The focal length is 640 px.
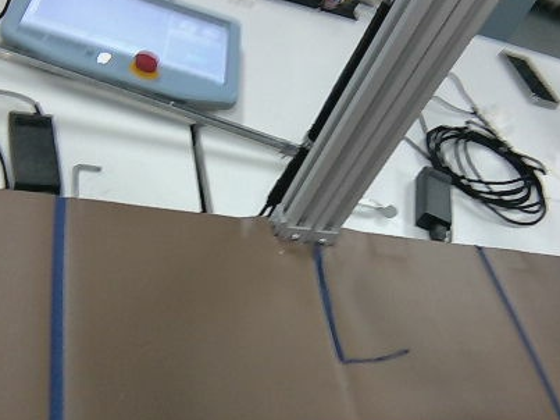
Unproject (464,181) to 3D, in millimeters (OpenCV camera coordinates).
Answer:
(286, -44, 992)

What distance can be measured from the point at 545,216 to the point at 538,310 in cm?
33.4

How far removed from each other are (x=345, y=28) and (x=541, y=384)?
2.490 ft

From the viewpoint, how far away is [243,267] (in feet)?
2.007

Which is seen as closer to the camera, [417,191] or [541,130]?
[417,191]

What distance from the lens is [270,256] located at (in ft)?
2.078

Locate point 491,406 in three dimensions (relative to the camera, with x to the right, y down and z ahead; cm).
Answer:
(20.7, 19.2, 61.8)

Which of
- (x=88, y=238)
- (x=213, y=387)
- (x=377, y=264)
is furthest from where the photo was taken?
(x=377, y=264)

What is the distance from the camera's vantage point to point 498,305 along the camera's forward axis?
0.720 metres

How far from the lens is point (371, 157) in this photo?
578mm

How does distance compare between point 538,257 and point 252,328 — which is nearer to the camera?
point 252,328

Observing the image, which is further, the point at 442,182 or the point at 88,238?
the point at 442,182

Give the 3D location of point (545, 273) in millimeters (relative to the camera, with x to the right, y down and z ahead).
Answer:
(332, 79, 795)

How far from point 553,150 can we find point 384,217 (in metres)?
0.508

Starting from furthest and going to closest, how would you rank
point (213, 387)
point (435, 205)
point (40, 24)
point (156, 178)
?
point (435, 205), point (40, 24), point (156, 178), point (213, 387)

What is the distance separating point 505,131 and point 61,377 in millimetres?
932

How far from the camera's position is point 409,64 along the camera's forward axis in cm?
50.2

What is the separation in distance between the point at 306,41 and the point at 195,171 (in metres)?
0.427

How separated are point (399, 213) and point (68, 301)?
1.649 feet

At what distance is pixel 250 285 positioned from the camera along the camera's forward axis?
60.1 centimetres

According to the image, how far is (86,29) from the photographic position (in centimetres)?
84.0

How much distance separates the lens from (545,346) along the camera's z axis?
705 mm

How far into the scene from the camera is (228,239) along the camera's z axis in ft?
2.054
